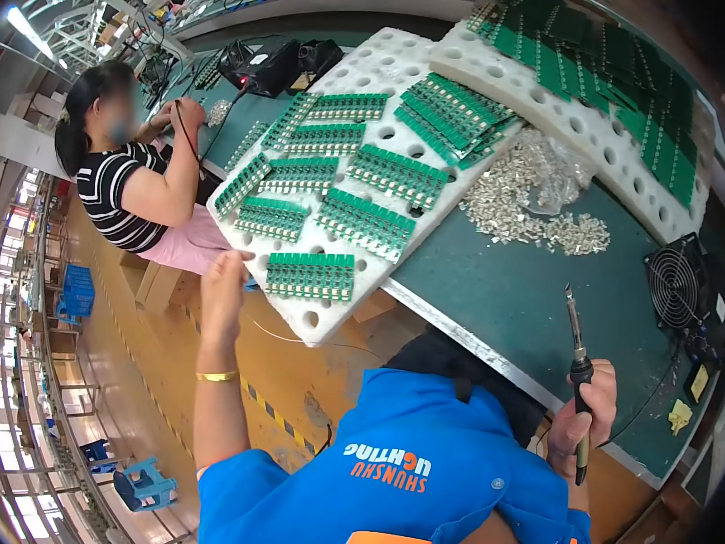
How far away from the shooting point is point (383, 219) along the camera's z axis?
1.214ft

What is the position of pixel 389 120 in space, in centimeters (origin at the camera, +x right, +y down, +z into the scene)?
(4.7, -24.6, 40.4)

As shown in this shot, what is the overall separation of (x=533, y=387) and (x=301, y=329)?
1.124 ft

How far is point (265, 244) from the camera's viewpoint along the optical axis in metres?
0.424

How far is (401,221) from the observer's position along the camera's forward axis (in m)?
0.365

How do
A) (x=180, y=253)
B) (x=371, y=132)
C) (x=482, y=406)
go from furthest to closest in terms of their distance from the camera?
(x=180, y=253) > (x=371, y=132) > (x=482, y=406)

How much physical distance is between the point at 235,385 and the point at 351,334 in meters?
0.864

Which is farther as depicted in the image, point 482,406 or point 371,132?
point 371,132

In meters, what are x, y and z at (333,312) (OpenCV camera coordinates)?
(-0.040, 0.055, 0.375)

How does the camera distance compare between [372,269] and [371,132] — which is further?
[371,132]

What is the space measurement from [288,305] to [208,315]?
0.428 feet

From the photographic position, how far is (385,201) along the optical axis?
0.377 m

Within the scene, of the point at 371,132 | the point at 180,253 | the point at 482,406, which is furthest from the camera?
the point at 180,253

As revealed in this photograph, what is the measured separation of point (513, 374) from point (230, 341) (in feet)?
1.215

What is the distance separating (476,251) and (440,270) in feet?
0.192

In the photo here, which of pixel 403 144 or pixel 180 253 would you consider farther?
pixel 180 253

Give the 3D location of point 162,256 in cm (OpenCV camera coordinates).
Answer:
(-65.8, -5.5, 74.2)

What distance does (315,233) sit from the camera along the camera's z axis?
1.313 ft

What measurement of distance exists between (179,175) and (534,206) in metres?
0.681

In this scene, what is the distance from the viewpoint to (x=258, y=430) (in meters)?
1.272

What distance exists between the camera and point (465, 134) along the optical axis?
0.333 meters

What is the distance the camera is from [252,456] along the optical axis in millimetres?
247

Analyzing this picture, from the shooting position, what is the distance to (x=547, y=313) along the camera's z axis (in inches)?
12.53
